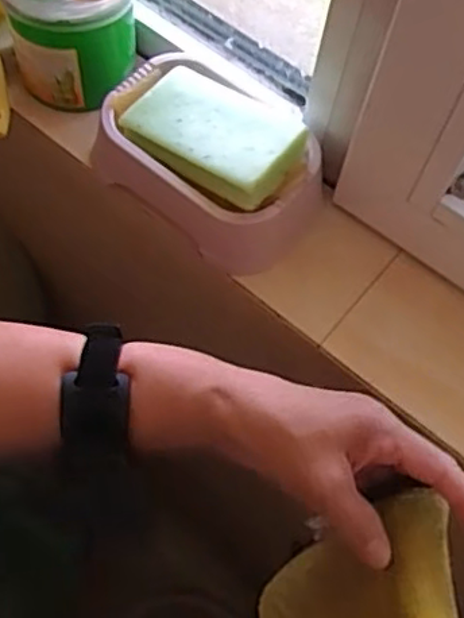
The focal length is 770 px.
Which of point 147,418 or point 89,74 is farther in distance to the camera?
point 89,74

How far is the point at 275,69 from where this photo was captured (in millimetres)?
552

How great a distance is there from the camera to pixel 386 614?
454 mm

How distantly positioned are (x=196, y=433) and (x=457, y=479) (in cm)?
13.8

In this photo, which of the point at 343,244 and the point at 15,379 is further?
the point at 343,244

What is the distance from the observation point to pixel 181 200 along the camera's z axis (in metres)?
0.494

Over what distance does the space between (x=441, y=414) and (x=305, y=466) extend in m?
0.136

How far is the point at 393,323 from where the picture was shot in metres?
0.517

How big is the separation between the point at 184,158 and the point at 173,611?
2.680 feet

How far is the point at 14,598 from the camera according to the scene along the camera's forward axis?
1.102 meters

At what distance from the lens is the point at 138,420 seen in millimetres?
410

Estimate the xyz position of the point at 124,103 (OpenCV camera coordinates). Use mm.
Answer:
(-73, -140, 509)

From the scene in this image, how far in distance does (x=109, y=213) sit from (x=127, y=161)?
0.336 metres

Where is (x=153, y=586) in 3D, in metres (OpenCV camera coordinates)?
(-0.115, 0.395, 1.123)

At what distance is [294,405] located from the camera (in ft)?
1.347

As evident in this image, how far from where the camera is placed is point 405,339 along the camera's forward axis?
514 mm

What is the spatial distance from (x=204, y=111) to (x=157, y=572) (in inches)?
31.96

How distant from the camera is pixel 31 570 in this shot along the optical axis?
111.3cm

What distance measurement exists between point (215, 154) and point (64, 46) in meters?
0.135

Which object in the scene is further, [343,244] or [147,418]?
[343,244]

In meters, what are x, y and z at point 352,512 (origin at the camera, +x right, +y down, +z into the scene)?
(0.061, 0.103, 0.402)
